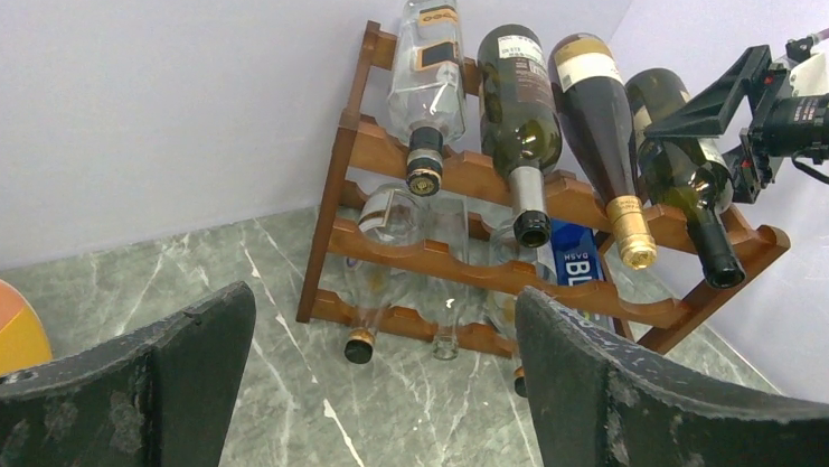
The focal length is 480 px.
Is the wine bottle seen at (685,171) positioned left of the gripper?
nope
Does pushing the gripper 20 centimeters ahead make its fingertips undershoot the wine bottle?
yep
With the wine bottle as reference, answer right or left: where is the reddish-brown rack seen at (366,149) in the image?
left
